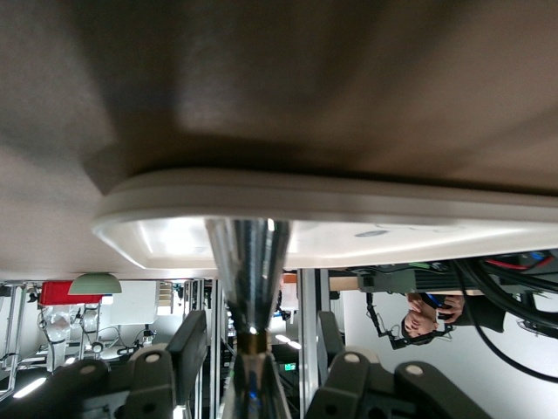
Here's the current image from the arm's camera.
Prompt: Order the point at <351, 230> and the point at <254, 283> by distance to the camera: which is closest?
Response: The point at <254, 283>

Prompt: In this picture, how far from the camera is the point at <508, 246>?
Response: About 8.0 inches

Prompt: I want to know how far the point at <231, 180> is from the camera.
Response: About 3.2 inches

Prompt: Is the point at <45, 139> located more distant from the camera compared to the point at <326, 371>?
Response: No

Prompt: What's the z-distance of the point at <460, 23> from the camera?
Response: About 1.6 inches

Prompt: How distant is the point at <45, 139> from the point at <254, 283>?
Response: About 2.9 inches

